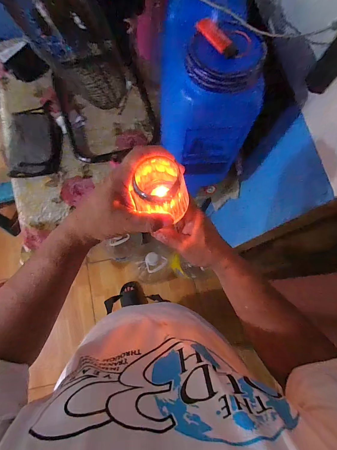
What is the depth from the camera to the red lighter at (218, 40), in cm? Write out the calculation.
Edges: (200, 20), (235, 55)
Physical span across the view ~ 7.6 cm
Span in pixels = sqrt((235 - 200)**2 + (55 - 20)**2) = 49 px
Focal length ~ 230 px
Depth = focal length * physical span / span in pixels = 230 * 7.6 / 49 = 35.7 cm
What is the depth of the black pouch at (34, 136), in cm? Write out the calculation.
Edges: (45, 102), (45, 175)
Physical span across the view ~ 24.6 cm
Span in pixels = 175 - 102 = 73 px
Depth = focal length * physical span / span in pixels = 230 * 24.6 / 73 = 77.5 cm
